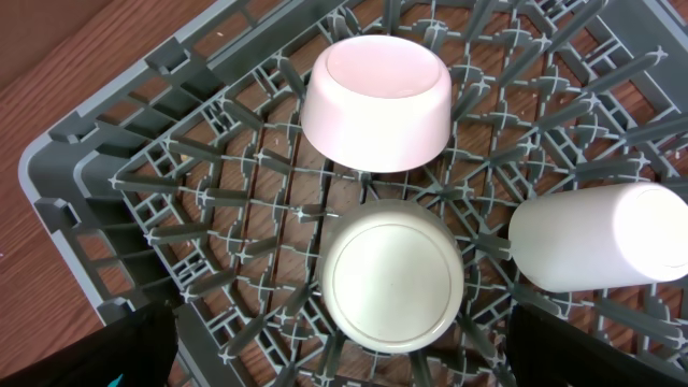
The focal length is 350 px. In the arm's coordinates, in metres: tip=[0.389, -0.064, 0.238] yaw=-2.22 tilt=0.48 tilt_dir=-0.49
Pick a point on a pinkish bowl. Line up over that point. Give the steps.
Pinkish bowl: pixel (376, 102)
Going straight down, the gripper lands at: (359, 253)
Error right in the picture ≈ 0.011 m
Error up in the picture ≈ 0.096 m
Picture right, in the arm's axes = (cos(yaw), sin(yaw)) = (cos(-2.22), sin(-2.22)) = (-0.605, -0.797)
Picture up, in the arm's axes = (-sin(yaw), cos(yaw)) = (0.797, -0.605)
Move = error right × picture right + error up × picture up = 0.011 × (-0.605, -0.797) + 0.096 × (0.797, -0.605) = (0.070, -0.067) m
Goal = tip + move = (0.389, -0.064) + (0.070, -0.067) = (0.459, -0.131) m
Distance to move = √(0.070² + (-0.067)²) = 0.097 m
Already lined up (within 0.02 m)? 0.097 ≥ 0.02, so no
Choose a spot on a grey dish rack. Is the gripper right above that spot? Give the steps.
Grey dish rack: pixel (98, 183)
Going straight down, the gripper lands at: (359, 253)
Error right in the picture ≈ -0.243 m
Error up in the picture ≈ 0.051 m
Picture right, in the arm's axes = (cos(yaw), sin(yaw)) = (cos(-2.22), sin(-2.22)) = (-0.605, -0.797)
Picture up, in the arm's axes = (-sin(yaw), cos(yaw)) = (0.797, -0.605)
Move = error right × picture right + error up × picture up = -0.243 × (-0.605, -0.797) + 0.051 × (0.797, -0.605) = (0.188, 0.163) m
Goal = tip + move = (0.389, -0.064) + (0.188, 0.163) = (0.577, 0.099) m
Distance to move = √(0.188² + 0.163²) = 0.249 m
Lined up (within 0.02 m)? 0.249 ≥ 0.02, so no
